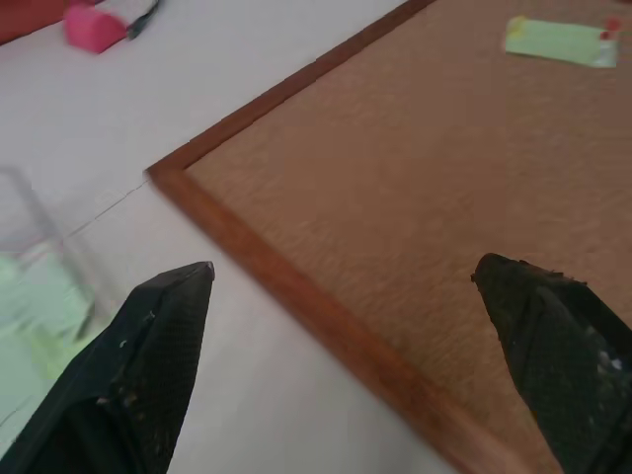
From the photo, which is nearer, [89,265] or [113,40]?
[89,265]

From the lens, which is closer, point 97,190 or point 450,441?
point 450,441

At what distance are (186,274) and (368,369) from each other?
0.115 meters

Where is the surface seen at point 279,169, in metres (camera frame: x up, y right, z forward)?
(0.046, -0.023, 0.249)

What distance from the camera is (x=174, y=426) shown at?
0.248 ft

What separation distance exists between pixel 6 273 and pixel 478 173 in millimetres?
284

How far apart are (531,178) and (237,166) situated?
0.181 meters

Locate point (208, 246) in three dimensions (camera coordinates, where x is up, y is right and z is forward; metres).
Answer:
(-0.004, -0.064, 0.231)

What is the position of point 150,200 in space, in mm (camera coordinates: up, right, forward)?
(26, -109, 254)

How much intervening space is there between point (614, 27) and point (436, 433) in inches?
13.34

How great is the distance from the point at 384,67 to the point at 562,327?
27.2 centimetres

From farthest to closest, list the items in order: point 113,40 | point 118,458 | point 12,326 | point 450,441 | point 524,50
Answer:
point 113,40
point 524,50
point 12,326
point 450,441
point 118,458

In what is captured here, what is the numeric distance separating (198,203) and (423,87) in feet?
0.586

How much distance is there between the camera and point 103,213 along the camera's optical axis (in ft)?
0.827

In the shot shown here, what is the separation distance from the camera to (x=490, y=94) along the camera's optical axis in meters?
0.268

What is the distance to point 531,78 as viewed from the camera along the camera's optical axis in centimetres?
27.3

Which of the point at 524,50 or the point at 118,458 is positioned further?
the point at 524,50

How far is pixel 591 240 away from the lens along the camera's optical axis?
0.199 meters

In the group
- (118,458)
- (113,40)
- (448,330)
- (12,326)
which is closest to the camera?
(118,458)

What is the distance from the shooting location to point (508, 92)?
268mm

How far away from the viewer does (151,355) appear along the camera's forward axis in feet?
0.215

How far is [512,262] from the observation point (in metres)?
0.090

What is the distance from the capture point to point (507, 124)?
250 mm
